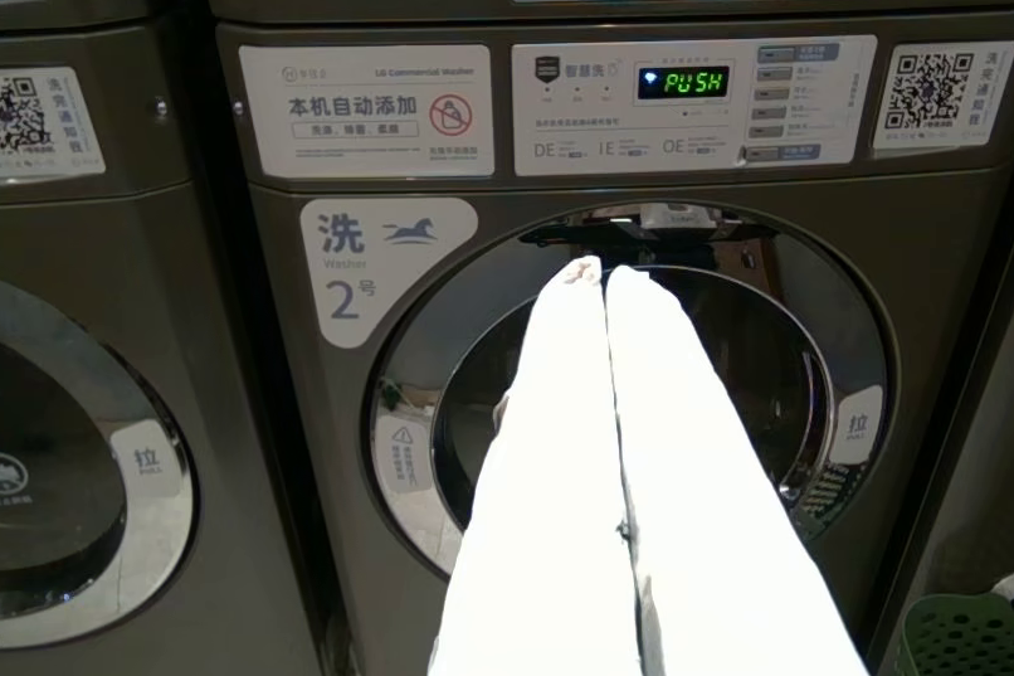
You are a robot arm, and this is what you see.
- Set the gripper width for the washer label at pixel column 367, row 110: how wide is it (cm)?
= 10.0
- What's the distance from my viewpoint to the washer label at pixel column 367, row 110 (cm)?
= 63.8
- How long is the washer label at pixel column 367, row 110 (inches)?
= 7.4
